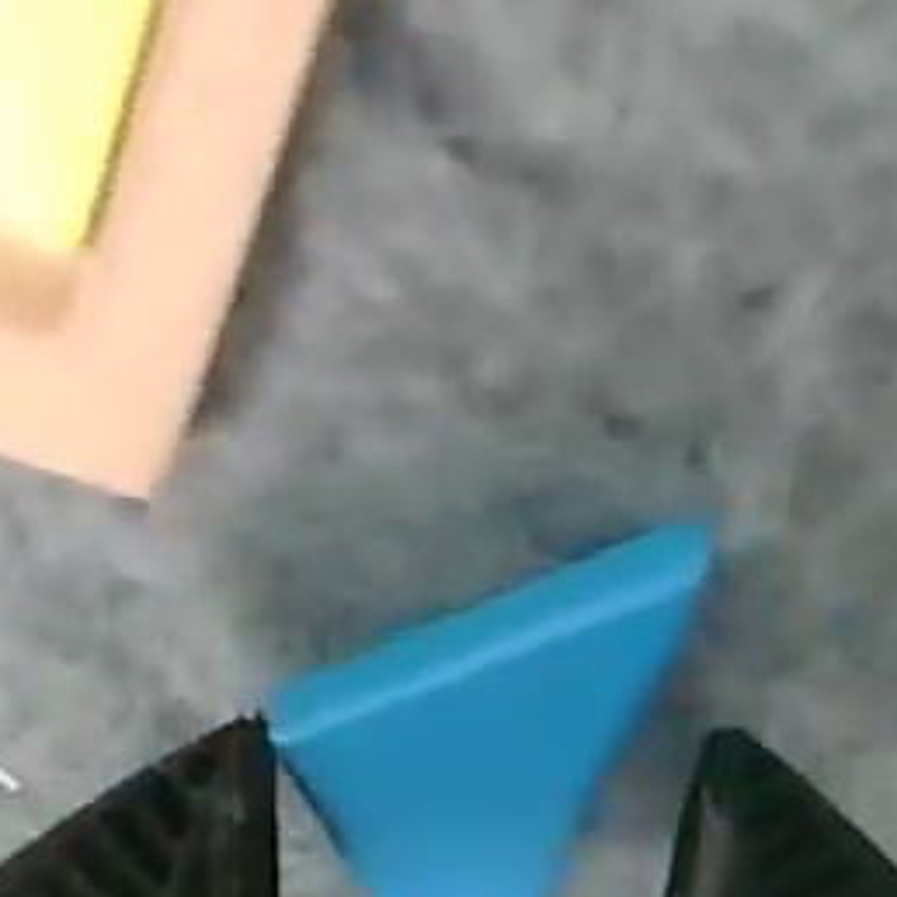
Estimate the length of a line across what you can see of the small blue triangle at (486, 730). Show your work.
Actual size ≈ 2.1 cm
Edge pixels: (349, 661), (597, 787)
Size in pixels = √((597 - 349)² + (787 - 661)²) = 278 px
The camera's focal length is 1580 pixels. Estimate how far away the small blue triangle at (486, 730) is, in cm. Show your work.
Depth = focal length × actual size / size in pixels = 1580 × 2.1 / 278 = 11.9 cm
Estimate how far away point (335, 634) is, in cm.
12.0
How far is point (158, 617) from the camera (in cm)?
12.0
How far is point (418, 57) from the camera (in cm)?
10.3
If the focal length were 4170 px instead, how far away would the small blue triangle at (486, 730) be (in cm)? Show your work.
Depth = focal length × actual size / size in pixels = 4170 × 2.1 / 278 = 31.5 cm
